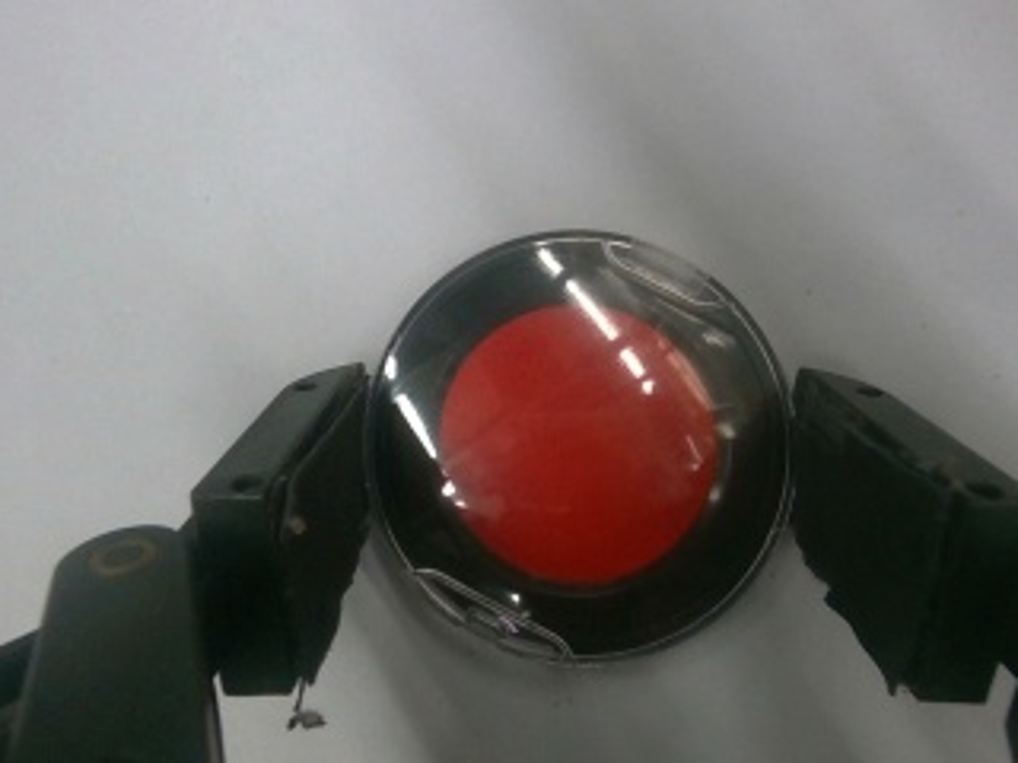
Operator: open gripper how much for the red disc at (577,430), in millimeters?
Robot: About 34 mm, judging by the image.
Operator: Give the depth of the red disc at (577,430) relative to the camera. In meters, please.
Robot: 0.086 m or so.
